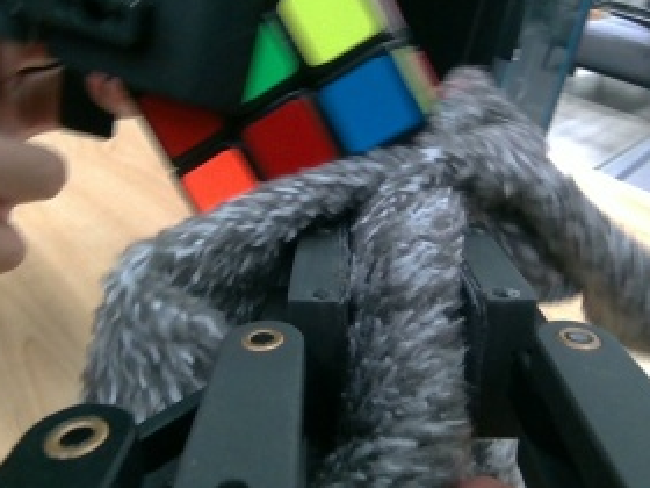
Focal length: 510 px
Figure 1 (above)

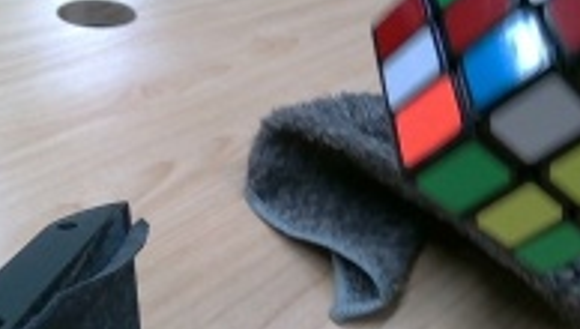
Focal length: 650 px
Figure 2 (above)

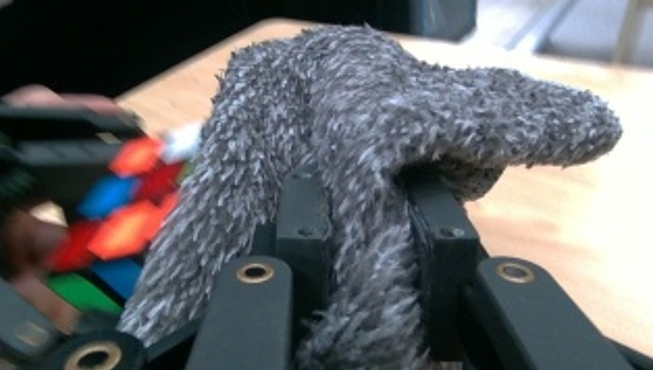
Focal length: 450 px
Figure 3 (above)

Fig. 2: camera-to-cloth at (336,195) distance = 27 centimeters.
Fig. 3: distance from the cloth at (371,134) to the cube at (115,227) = 7 centimeters.
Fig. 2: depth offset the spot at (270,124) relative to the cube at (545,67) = 16 centimeters.
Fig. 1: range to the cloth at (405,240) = 8 centimeters.
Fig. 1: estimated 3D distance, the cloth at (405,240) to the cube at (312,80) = 4 centimeters.
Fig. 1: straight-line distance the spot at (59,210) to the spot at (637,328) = 33 centimeters.
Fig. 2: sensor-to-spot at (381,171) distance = 25 centimeters.
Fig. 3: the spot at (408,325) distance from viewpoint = 8 centimeters.
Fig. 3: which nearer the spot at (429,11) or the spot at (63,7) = The spot at (63,7).
